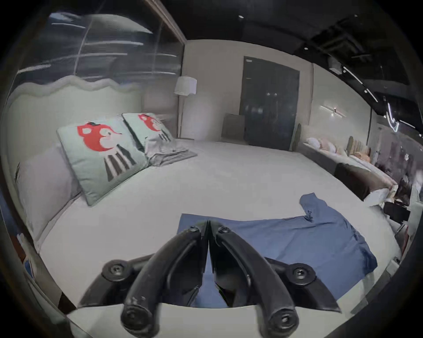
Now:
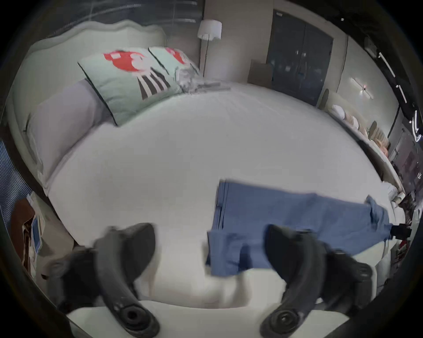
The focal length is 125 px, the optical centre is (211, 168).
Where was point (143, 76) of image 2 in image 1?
[109, 156]
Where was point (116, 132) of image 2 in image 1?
[87, 212]
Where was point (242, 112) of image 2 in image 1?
[198, 192]
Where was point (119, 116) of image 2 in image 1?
[89, 197]
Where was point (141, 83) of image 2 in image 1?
[107, 164]
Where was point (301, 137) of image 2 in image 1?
[258, 210]
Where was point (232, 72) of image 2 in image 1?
[208, 126]
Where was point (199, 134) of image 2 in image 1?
[150, 227]
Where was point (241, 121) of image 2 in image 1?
[193, 206]
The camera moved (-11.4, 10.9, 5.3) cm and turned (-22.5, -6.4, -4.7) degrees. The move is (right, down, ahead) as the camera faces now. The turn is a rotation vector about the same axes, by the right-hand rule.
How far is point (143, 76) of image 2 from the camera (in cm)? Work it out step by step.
Match in image 1: (109, 156)
Lens distortion: too large to triangulate
Estimated depth ≈ 35.4 cm
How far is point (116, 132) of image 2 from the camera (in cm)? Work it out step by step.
Match in image 1: (87, 212)
Lens distortion: too large to triangulate
Estimated depth ≈ 30.4 cm
